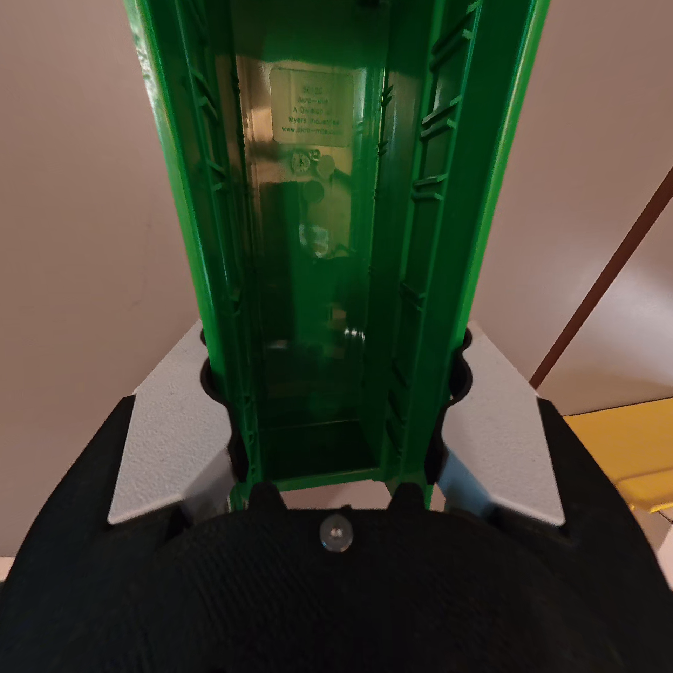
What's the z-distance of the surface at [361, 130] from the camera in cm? 14.6 cm
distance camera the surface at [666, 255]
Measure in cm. 23.0 cm
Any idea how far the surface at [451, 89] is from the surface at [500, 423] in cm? 11.4 cm
